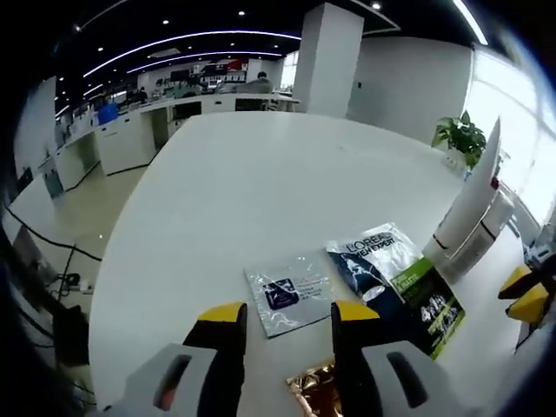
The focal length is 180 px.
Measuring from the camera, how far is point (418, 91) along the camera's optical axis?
5.010ft

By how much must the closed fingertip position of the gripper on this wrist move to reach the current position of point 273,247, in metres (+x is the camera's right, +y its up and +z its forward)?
(-0.009, 0.025, 0.042)

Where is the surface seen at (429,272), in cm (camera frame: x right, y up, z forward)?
(15.7, -5.8, 15.0)

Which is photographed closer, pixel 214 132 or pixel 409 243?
pixel 409 243

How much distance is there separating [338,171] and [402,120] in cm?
262.4

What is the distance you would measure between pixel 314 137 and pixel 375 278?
1.389 feet

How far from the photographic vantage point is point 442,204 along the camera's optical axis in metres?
0.291

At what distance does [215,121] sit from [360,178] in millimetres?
539

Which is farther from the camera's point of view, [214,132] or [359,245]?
[214,132]

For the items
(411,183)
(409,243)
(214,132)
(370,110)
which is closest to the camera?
(409,243)

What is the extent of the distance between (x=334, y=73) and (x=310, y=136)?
2.337 meters

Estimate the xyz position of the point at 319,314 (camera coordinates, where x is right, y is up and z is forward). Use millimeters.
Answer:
(24, -70, 121)

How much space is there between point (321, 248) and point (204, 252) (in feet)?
0.356

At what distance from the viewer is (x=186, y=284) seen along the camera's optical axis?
12.4cm

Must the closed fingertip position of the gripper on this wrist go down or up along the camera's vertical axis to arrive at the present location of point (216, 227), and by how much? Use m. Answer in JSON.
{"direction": "up", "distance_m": 0.043}

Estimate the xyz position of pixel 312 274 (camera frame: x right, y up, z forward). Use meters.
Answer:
(0.022, -0.046, 0.147)

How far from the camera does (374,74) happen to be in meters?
2.047

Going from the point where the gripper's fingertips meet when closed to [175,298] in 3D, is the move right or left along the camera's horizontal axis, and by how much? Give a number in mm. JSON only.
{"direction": "left", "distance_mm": 82}

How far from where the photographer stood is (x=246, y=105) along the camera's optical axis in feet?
6.868

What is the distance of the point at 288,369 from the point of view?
0.088 metres

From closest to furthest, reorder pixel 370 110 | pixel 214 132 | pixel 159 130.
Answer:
1. pixel 214 132
2. pixel 159 130
3. pixel 370 110

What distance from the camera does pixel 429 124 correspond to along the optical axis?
158.0 centimetres

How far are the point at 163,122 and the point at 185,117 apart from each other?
0.367 m

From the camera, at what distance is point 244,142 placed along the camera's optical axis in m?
0.376

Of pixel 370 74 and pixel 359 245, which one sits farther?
pixel 370 74

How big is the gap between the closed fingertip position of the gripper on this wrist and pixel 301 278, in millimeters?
25

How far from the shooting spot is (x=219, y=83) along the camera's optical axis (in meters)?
3.255
